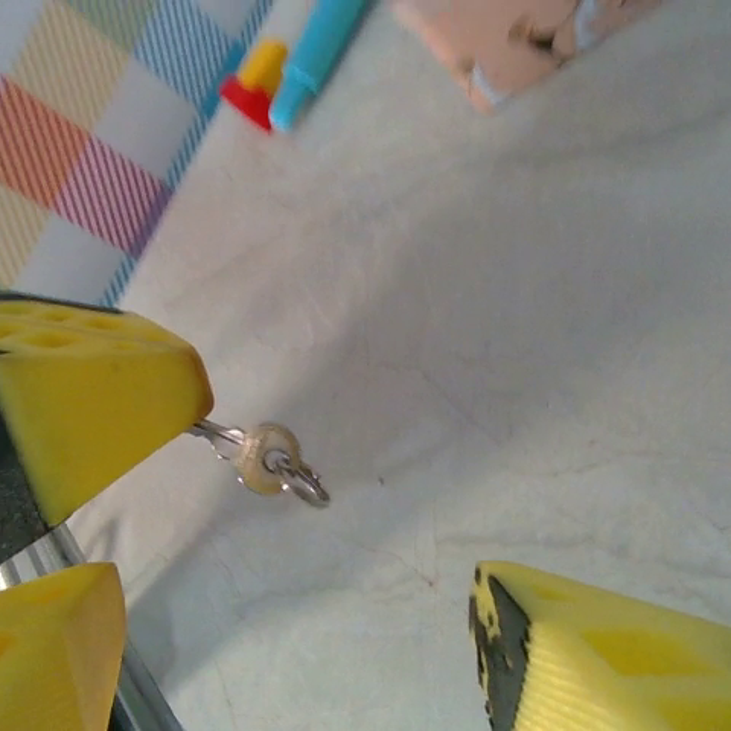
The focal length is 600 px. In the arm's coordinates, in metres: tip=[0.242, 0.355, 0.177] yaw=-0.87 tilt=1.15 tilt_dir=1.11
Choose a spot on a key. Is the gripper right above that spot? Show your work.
Key: at (262, 453)
Going straight down, the gripper lands at: (627, 658)
Error right in the image: about -0.016 m
Error up in the image: about 0.031 m
Image right, in the arm's axes = (cos(yaw), sin(yaw)) = (cos(-0.87), sin(-0.87)) = (0.645, -0.764)
Image up, in the arm's axes = (-sin(yaw), cos(yaw)) = (0.764, 0.645)
Move = error right * image right + error up * image up = -0.016 * (0.645, -0.764) + 0.031 * (0.764, 0.645) = (0.013, 0.032) m
Target = tip + move = (0.242, 0.355) + (0.013, 0.032) = (0.255, 0.387) m
Length of the move = sqrt(0.013^2 + 0.032^2) = 0.035 m
Lined up (within 0.02 m)? 0.035 >= 0.02, so no
